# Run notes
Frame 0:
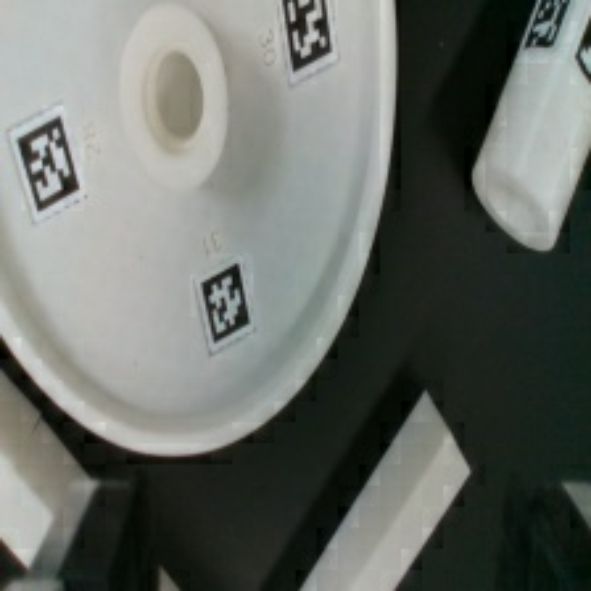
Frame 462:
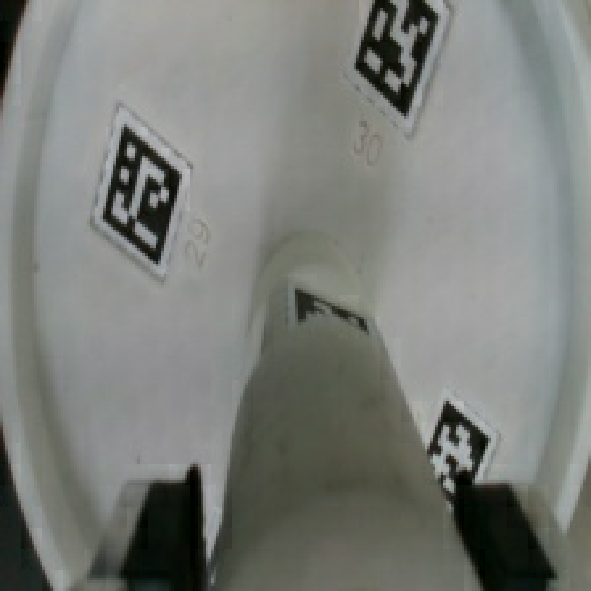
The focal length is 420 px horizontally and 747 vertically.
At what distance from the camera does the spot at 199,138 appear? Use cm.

13.7 cm.

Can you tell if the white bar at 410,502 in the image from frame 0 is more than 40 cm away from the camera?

No.

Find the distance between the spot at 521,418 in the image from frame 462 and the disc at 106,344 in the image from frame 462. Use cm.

15.3 cm.

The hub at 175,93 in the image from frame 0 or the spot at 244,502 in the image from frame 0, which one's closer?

The hub at 175,93 in the image from frame 0.

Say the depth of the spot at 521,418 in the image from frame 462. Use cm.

15.8 cm.

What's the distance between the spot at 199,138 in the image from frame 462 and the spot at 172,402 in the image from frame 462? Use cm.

5.5 cm.

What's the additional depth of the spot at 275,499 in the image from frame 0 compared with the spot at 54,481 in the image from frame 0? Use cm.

4.0 cm.

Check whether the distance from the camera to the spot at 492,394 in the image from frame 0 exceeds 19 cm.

Yes.

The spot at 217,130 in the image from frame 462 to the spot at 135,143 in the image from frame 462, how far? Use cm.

2.7 cm.

